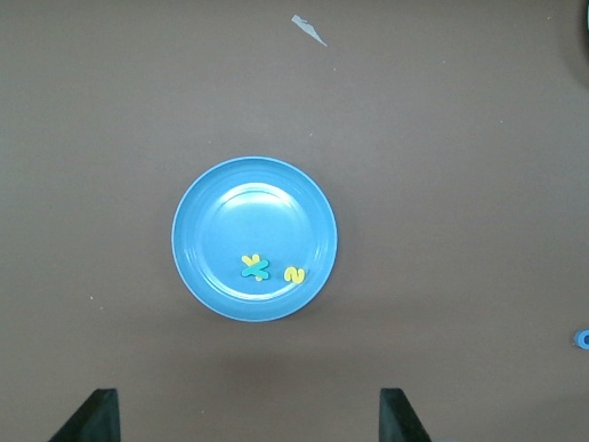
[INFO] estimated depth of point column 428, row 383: 0.56 meters
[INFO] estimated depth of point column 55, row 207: 0.54 meters
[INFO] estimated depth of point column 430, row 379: 0.56 meters
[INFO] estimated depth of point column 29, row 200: 0.54 meters
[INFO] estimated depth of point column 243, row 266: 0.54 meters
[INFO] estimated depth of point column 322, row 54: 0.55 meters
